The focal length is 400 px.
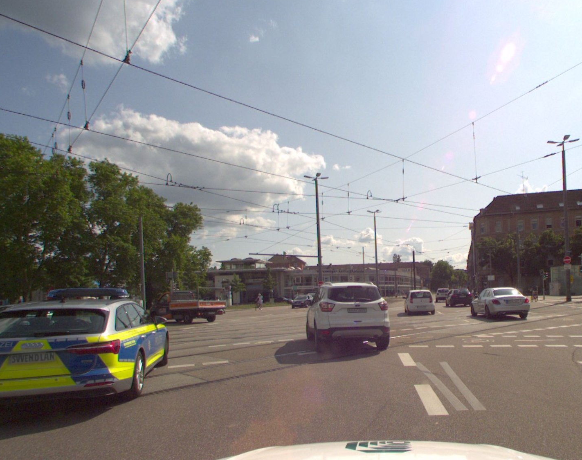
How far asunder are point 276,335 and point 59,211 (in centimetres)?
4245

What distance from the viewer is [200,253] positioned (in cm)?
6969

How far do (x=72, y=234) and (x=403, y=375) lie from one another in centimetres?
5110

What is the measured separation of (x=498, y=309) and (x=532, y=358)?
8950 mm

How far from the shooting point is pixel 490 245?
6171 cm

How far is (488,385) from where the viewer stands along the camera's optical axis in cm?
543

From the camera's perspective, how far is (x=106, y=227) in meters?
57.4

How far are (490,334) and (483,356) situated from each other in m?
3.69

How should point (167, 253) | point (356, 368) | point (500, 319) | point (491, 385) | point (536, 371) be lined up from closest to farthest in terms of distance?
point (491, 385) < point (536, 371) < point (356, 368) < point (500, 319) < point (167, 253)

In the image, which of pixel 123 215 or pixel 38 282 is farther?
pixel 38 282

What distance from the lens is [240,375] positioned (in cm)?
717

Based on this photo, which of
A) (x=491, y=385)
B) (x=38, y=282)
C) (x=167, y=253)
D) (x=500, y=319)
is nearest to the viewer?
(x=491, y=385)

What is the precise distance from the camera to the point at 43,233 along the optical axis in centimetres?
4955

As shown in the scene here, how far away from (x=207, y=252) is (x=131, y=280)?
11543 millimetres

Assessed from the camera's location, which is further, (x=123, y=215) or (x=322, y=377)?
(x=123, y=215)

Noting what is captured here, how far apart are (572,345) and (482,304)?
8.89m

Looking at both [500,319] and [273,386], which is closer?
[273,386]

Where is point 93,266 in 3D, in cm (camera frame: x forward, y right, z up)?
(5952, -2554, -530)

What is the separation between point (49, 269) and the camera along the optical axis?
54568 millimetres

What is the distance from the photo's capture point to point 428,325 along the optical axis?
14.7 m

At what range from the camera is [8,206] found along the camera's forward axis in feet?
153

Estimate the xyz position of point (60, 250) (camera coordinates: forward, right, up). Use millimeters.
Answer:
(50995, -24988, -2794)

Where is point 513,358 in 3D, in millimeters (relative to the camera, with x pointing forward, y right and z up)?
(7271, 4605, -2591)
